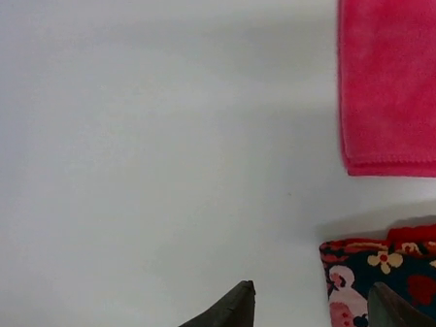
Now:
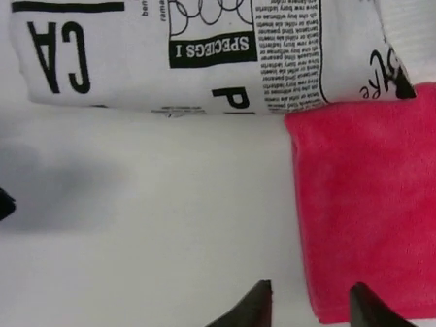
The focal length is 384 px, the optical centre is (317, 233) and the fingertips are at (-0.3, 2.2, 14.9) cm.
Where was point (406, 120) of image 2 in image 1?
out of view
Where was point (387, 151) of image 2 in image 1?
out of view
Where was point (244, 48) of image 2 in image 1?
out of view
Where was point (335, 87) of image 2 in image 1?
out of view
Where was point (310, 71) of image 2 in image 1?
out of view
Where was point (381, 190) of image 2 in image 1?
[432, 22]
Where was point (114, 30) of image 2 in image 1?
out of view
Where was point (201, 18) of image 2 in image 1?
out of view
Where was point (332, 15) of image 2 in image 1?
out of view
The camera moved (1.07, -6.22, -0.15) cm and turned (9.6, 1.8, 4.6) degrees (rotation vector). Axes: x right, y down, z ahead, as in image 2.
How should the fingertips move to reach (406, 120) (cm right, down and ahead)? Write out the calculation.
In image 1: out of view, so can't triangulate
Estimated depth: about 22.8 cm
Right of the camera = (x - centre x) * depth / focal length = (406 - 317) * 22.8 / 384 = 5.3 cm
Down from the camera = (y - centre y) * depth / focal length = (120 - 233) * 22.8 / 384 = -6.7 cm
Offset = (right, down, depth) - fingertips = (5.3, -6.7, 22.8) - (-0.3, 2.2, 14.9) = (5.6, -8.9, 7.9) cm
Is that point where the fingertips would close? no
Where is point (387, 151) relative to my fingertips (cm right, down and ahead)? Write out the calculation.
In image 1: out of view, so can't triangulate
Estimated depth: about 23.4 cm
Right of the camera = (x - centre x) * depth / focal length = (387 - 317) * 23.4 / 384 = 4.3 cm
Down from the camera = (y - centre y) * depth / focal length = (151 - 233) * 23.4 / 384 = -5.0 cm
Offset = (right, down, depth) - fingertips = (4.3, -5.0, 23.4) - (-0.3, 2.2, 14.9) = (4.6, -7.2, 8.5) cm
Is that point where the fingertips would close? no
